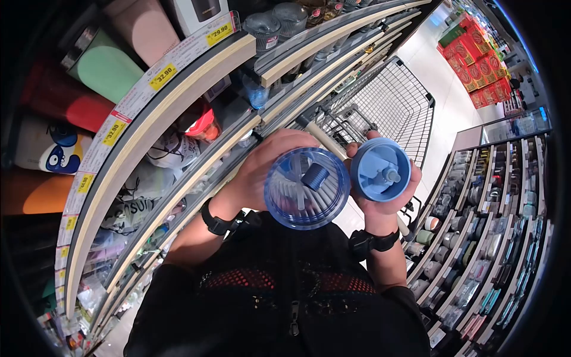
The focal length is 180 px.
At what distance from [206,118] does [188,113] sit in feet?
0.132

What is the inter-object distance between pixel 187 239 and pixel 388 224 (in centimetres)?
36.3

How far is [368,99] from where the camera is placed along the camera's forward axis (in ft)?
3.216

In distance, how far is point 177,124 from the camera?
33.8 centimetres

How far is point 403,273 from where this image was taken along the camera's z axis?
291 millimetres

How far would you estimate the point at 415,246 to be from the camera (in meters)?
1.194

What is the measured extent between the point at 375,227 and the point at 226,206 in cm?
25.9

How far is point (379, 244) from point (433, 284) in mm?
1195

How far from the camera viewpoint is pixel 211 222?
278 mm

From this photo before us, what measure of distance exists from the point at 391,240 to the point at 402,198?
10.4 cm

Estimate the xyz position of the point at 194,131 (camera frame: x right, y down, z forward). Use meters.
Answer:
(-0.171, -0.097, 0.344)

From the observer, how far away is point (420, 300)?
76.0 centimetres

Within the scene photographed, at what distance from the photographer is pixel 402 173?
0.679ft

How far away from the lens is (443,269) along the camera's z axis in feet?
2.528

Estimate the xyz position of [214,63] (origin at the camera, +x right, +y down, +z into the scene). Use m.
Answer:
(-0.073, -0.134, 0.175)

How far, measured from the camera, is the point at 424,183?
1.437 metres

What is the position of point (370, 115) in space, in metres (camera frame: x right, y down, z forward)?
(0.574, -0.386, 0.983)
